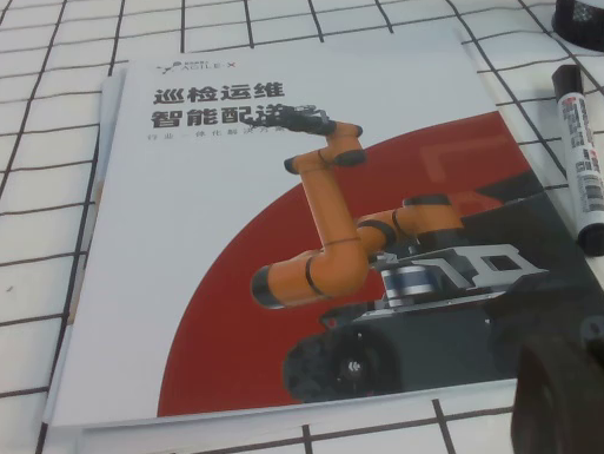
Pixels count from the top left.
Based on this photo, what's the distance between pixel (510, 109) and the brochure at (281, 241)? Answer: Just about 0.166 meters.
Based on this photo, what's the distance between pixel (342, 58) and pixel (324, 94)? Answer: Just about 0.047 meters.
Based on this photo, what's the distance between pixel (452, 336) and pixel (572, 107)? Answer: Just about 0.164 meters.
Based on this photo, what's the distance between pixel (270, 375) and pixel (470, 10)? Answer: Just about 0.341 meters.
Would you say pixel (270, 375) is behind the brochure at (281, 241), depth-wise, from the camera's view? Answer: nope
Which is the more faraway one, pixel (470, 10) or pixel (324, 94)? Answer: Looks like pixel (470, 10).
